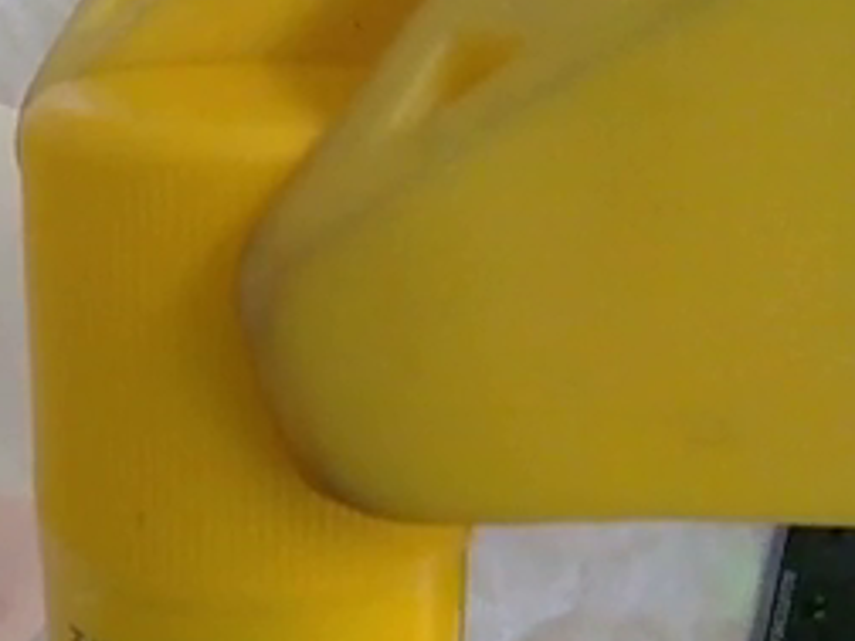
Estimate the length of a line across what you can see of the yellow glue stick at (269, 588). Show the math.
True span ≈ 2.3 cm
Opposite edges: (50, 599), (460, 579)
Span in pixels = √((460 - 50)² + (599 - 579)²) = 410 px
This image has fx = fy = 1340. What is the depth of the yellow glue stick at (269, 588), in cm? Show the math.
Depth = focal length · true span / span in pixels = 1340 · 2.3 / 410 = 7.5 cm
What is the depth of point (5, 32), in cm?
38.2
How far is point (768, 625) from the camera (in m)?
0.482
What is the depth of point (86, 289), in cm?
6.8
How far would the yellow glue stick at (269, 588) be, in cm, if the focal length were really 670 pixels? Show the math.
Depth = focal length · true span / span in pixels = 670 · 2.3 / 410 = 3.8 cm
